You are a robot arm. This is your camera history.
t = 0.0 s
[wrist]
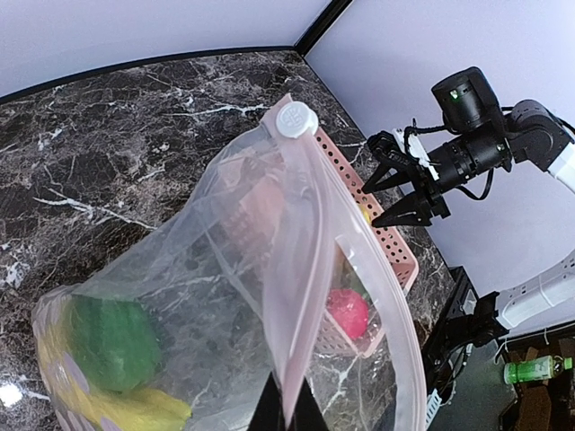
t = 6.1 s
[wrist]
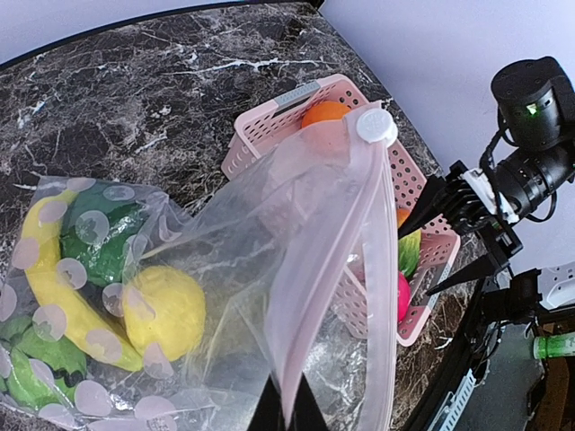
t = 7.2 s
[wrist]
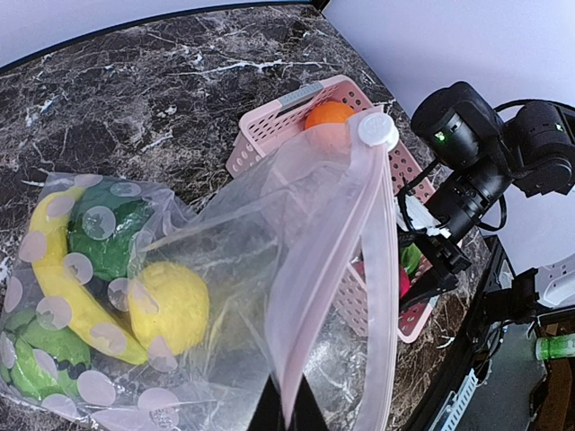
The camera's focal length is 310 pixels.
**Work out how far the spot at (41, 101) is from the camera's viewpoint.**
Roughly 10.6 in from the viewpoint.

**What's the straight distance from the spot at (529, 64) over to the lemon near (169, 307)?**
The distance is about 27.3 in.

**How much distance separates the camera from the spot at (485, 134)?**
It's about 8.8 in away.

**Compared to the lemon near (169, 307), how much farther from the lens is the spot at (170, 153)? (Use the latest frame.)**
5.1 in farther.

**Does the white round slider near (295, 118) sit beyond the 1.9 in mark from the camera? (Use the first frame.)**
Yes

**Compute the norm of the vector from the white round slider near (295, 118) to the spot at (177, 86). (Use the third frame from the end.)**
The distance is about 16.7 in.

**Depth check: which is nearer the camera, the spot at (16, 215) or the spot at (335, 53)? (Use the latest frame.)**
The spot at (16, 215).

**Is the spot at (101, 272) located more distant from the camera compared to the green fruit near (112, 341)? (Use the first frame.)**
Yes

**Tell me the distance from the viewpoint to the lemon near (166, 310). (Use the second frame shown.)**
7.9 in or so.

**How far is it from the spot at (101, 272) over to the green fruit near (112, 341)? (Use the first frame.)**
Straight line: 3.6 in.

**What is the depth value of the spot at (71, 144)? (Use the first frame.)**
The spot at (71, 144) sits about 13.2 in away.

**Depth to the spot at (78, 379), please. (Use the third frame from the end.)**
Somewhere near 8.2 in.

